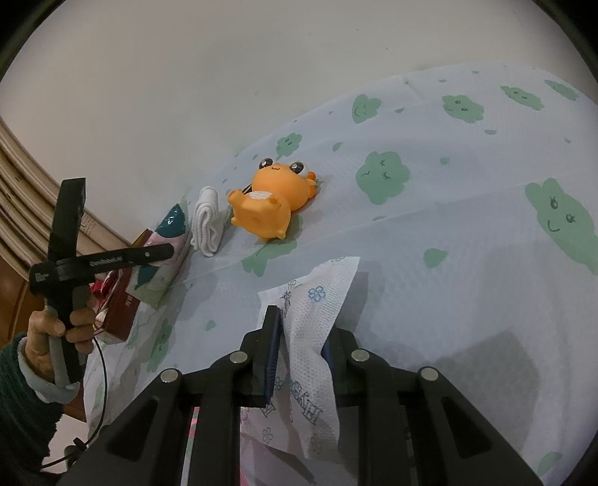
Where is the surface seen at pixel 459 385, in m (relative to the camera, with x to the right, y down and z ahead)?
(0.065, 0.053, 0.064)

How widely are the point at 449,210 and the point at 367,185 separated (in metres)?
0.070

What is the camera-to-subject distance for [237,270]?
20.0cm

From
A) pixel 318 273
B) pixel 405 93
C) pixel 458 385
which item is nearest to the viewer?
pixel 458 385

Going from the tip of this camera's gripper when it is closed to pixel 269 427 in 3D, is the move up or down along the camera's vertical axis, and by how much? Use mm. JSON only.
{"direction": "down", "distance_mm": 41}

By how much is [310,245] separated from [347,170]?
0.082 meters

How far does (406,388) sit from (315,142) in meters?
0.277

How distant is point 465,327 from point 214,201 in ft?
0.789

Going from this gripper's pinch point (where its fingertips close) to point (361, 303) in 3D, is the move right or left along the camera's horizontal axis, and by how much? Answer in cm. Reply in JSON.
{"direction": "right", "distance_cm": 3.2}

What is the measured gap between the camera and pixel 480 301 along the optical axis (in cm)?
7.7

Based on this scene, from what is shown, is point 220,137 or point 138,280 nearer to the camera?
point 138,280

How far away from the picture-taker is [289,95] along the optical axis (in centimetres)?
31.5

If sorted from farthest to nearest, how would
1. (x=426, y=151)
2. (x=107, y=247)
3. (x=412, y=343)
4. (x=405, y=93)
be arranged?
(x=107, y=247)
(x=405, y=93)
(x=426, y=151)
(x=412, y=343)

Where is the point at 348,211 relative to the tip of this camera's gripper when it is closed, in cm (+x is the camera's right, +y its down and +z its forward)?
(3.6, -6.8, 3.2)

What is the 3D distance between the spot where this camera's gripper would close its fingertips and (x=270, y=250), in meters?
0.076

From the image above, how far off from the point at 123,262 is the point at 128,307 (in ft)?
0.706

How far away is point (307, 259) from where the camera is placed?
0.157m

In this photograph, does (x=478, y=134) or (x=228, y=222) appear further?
(x=228, y=222)

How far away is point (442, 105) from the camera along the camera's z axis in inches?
6.62

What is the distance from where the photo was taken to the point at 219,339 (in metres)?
0.161

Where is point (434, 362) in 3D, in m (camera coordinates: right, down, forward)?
(0.057, 0.046, 0.076)

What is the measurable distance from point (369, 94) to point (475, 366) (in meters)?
0.332

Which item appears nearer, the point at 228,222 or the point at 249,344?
the point at 249,344

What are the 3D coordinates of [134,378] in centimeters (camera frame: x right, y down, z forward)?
(-21.0, 16.0, 20.6)

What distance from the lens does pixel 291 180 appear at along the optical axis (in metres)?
0.179

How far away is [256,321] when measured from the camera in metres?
0.150

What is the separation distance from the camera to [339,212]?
167 mm
